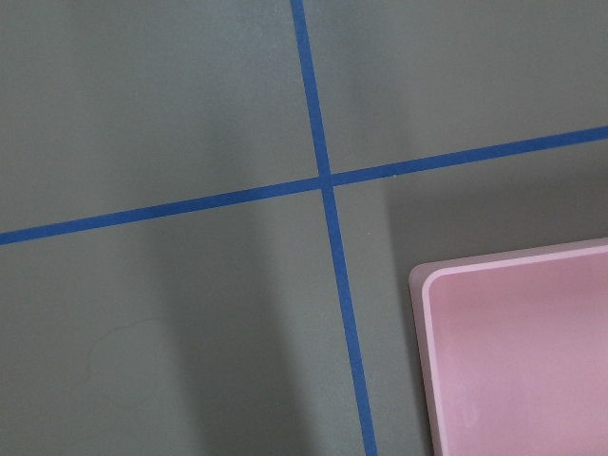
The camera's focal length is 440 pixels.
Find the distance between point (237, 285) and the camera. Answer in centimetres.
37.2 centimetres
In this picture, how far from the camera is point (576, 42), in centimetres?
35.3 centimetres
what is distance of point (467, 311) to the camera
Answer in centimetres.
36.0 centimetres
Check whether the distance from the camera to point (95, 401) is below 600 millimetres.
yes
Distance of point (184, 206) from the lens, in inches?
14.7 inches
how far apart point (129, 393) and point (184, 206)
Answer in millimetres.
169 millimetres
